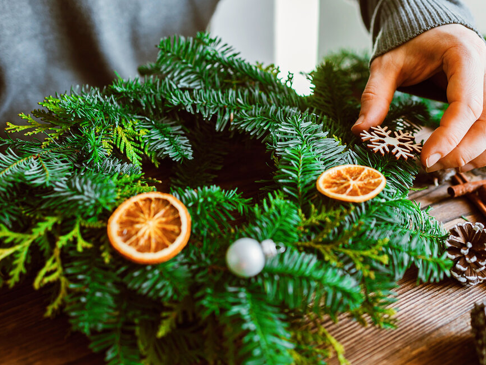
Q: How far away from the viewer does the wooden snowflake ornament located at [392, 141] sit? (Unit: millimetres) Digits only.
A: 375
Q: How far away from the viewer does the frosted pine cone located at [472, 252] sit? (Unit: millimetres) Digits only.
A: 336
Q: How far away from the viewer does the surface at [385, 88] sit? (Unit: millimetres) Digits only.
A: 404
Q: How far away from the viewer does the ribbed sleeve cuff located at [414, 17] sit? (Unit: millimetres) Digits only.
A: 427
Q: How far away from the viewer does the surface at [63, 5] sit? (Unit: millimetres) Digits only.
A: 521
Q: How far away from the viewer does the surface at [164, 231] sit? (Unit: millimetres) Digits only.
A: 277
